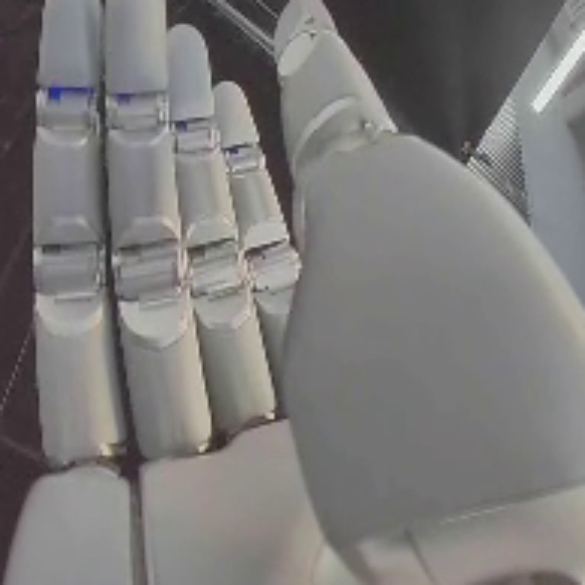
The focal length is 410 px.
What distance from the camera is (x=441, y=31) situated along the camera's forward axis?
1.100 meters

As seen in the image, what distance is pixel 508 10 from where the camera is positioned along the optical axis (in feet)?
3.446

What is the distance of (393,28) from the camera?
109.3 cm

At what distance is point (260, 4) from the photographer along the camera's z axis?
2.914 feet

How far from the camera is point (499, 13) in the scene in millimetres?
1058

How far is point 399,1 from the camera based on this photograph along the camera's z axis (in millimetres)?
1042

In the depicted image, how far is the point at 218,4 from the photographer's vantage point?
80.4 centimetres
